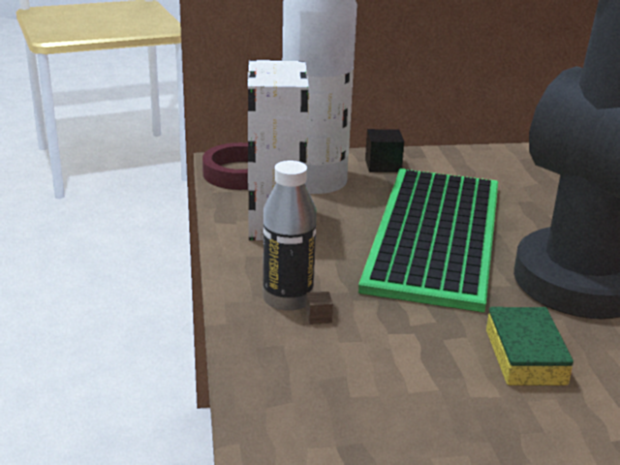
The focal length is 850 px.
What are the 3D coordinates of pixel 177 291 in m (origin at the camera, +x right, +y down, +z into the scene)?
(-0.322, 0.143, 2.078)

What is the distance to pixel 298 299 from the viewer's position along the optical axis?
855 millimetres

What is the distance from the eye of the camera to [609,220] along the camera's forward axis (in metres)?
0.837

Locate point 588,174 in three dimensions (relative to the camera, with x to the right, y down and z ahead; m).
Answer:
(0.266, -0.055, 0.816)

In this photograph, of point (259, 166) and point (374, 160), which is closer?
point (259, 166)

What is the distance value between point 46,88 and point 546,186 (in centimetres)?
161.6

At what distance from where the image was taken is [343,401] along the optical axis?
73.7 cm

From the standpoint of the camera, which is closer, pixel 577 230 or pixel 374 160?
pixel 577 230

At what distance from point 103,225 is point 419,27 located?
4.150 feet

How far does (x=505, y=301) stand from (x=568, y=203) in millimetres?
119

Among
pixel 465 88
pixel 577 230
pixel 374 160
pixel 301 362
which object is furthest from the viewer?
pixel 465 88

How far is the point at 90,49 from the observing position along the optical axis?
2326 millimetres

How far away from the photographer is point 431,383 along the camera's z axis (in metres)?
0.763

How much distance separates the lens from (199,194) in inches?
42.66

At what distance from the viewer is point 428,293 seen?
2.852 ft

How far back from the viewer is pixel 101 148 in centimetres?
282.5

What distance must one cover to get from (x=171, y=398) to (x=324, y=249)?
2.859ft

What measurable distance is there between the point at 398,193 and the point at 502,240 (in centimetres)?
14.4

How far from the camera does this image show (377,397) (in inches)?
29.26

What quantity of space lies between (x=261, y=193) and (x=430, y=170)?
1.027 ft

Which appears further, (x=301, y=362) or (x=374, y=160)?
(x=374, y=160)

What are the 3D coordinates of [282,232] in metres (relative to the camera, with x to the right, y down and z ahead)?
(-0.026, 0.000, 0.816)

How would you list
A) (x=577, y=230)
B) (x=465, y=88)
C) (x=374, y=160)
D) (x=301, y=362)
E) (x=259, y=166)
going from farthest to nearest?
(x=465, y=88), (x=374, y=160), (x=259, y=166), (x=577, y=230), (x=301, y=362)
